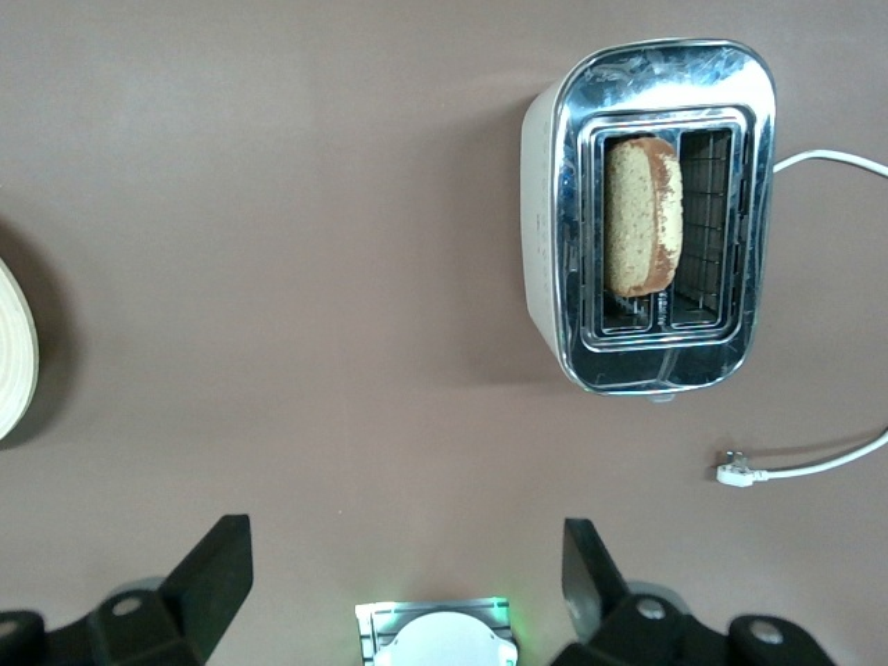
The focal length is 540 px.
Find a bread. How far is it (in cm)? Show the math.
Location: (643, 169)
Edges: (643, 138), (643, 294)
Size in the image = 294 − 138 = 156 px
Physical size ≈ 10.3 cm
Distance from the camera = focal length × physical size / size in the image = 540 × 10.3 / 156 = 35.7 cm
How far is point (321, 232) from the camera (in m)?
0.551
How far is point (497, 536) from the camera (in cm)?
66.3
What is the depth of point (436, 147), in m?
0.529
